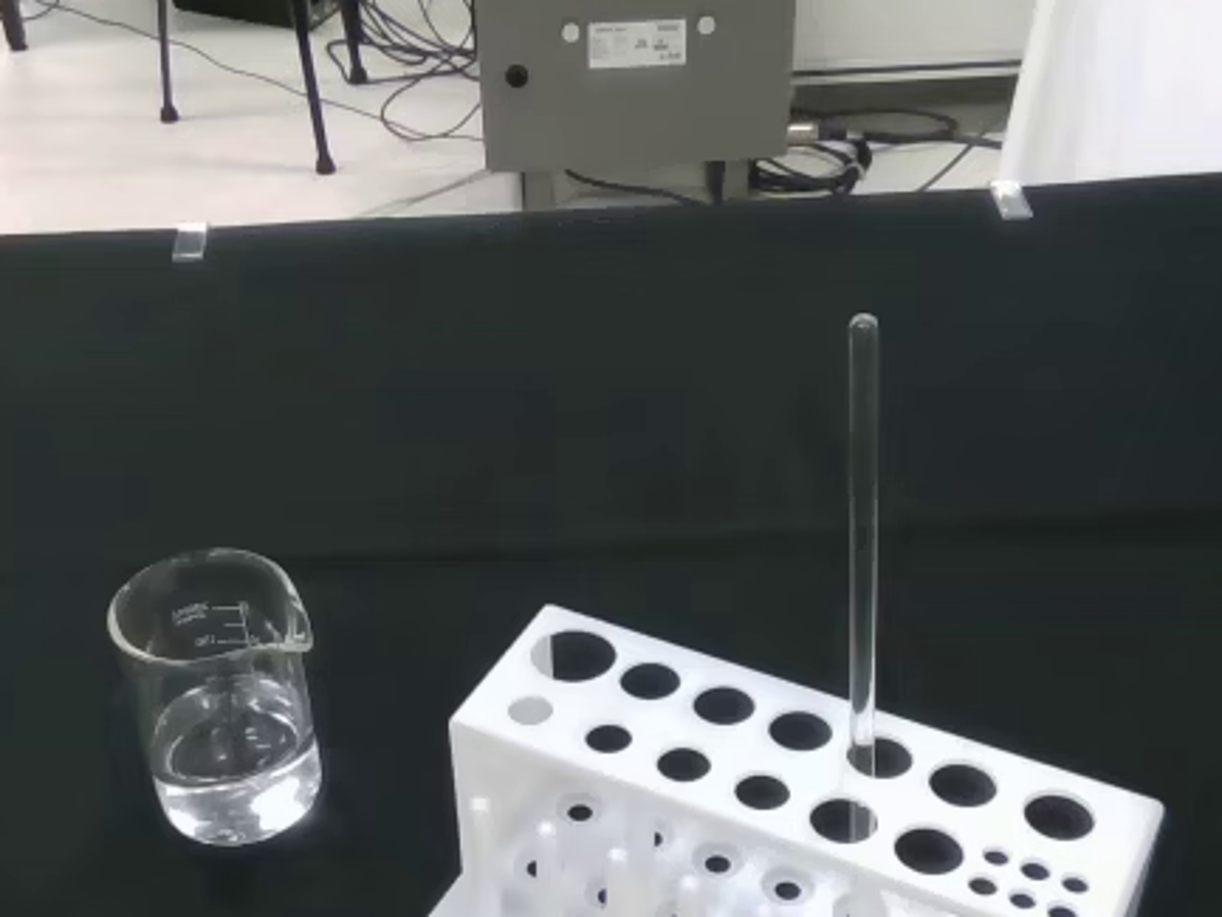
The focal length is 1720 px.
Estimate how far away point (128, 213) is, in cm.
268.7
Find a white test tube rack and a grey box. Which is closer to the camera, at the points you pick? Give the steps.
White test tube rack: at (797, 881), depth: about 55.2 cm
Grey box: at (636, 52), depth: about 245.0 cm
Comparison: 55.2 < 245.0
Closer to the camera: white test tube rack
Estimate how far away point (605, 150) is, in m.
2.54
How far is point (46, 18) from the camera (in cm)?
329.9
